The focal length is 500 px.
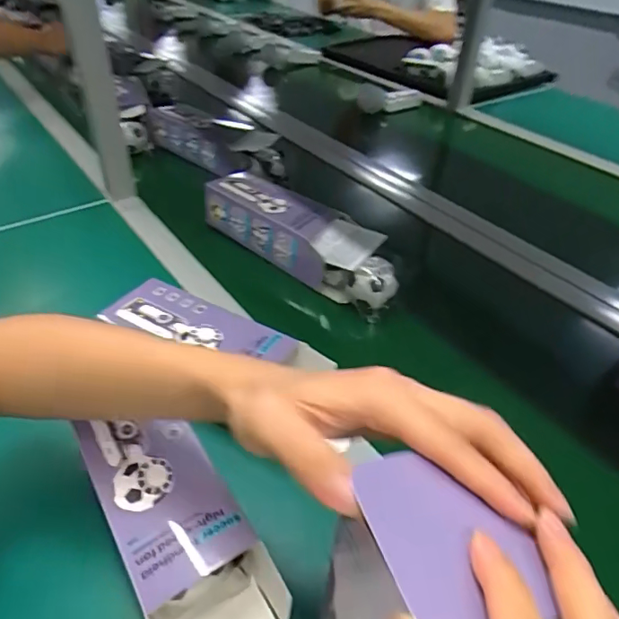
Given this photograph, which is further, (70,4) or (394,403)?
(70,4)

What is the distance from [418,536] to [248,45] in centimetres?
160.7

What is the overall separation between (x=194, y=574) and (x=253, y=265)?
0.445 m

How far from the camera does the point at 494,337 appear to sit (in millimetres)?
705

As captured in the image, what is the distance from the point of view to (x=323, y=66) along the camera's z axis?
4.568 ft

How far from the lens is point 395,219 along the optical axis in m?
0.825

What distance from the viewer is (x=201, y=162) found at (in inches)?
35.59

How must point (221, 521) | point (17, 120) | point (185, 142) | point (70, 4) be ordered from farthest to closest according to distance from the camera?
1. point (17, 120)
2. point (185, 142)
3. point (70, 4)
4. point (221, 521)

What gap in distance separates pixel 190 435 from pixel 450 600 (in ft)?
0.836

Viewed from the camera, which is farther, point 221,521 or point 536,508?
point 221,521

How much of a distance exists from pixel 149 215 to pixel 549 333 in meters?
0.611

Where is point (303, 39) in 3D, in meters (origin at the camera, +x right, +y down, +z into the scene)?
(-0.018, -0.839, 1.554)

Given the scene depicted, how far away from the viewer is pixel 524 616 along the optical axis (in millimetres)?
163

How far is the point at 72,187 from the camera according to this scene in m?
0.937

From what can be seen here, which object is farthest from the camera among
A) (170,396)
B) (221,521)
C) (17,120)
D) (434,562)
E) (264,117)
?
(264,117)

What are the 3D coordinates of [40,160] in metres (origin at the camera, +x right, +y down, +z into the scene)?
(-0.535, -0.297, 0.998)

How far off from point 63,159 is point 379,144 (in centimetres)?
79.4

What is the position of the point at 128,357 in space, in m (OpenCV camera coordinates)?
(-0.111, 0.030, 0.308)

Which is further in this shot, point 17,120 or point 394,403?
point 17,120

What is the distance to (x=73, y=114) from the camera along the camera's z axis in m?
1.136

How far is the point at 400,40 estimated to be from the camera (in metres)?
1.334

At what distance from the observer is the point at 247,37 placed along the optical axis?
145.4cm

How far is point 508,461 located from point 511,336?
1.693 ft
